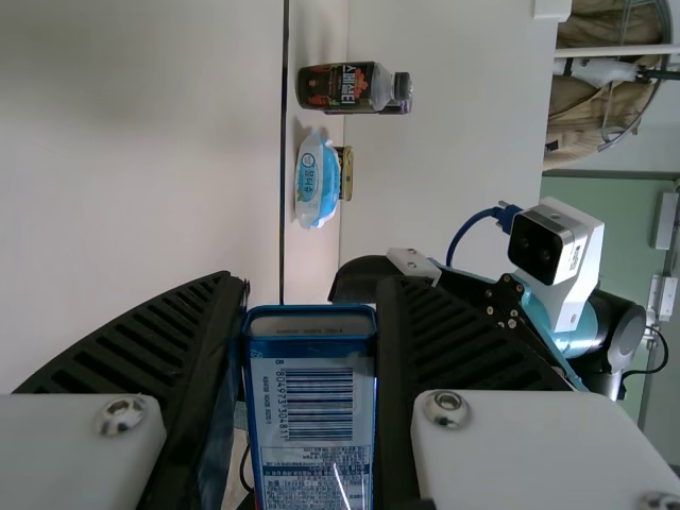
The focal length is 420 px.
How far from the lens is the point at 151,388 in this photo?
3.04 inches

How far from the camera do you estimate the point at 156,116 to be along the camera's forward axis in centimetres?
35.2

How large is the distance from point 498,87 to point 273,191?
0.487 meters

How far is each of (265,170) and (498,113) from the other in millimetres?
484

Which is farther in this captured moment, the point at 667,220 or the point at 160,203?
the point at 667,220

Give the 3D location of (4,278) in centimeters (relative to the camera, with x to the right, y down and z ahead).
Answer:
(-20.0, 1.8, 24.5)

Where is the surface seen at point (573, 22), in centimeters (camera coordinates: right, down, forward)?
(56.0, -54.2, 98.5)

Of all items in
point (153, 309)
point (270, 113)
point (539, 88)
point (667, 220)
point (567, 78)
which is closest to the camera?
point (153, 309)

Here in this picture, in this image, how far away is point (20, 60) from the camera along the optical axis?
0.243m

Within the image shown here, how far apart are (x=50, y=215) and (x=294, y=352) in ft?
0.799

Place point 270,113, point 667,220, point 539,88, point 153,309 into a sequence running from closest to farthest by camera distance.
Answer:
1. point 153,309
2. point 270,113
3. point 539,88
4. point 667,220

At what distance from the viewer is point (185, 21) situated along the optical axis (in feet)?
1.229

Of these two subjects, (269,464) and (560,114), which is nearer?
(269,464)

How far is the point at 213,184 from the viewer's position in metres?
0.441

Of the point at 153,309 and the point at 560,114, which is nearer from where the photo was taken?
the point at 153,309

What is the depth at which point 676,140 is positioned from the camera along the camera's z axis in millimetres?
2216

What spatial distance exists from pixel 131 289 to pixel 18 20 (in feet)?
0.642

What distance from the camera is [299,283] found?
27.63 inches

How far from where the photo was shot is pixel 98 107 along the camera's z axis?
0.295 meters

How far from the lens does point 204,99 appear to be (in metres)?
0.412

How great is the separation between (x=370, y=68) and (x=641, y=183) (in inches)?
94.12

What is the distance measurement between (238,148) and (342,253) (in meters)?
0.467

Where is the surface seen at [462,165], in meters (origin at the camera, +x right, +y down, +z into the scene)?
(0.240, -0.163, 0.812)
